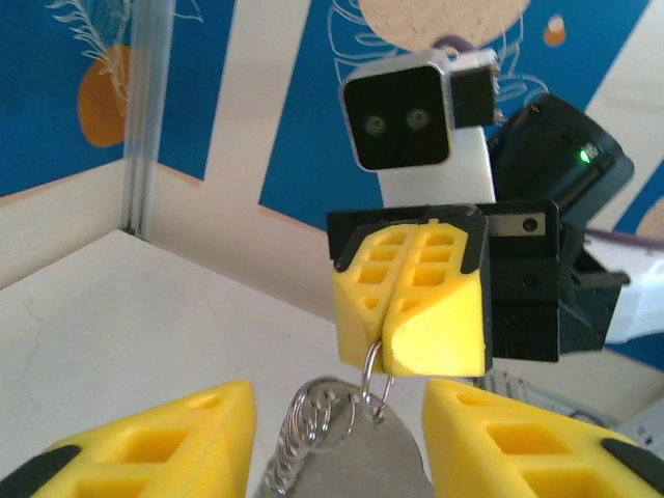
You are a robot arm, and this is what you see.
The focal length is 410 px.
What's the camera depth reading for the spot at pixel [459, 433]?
0.069 meters
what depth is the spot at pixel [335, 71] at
0.615 meters
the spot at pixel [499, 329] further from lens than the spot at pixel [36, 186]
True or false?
False
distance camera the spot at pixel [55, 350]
0.508 meters
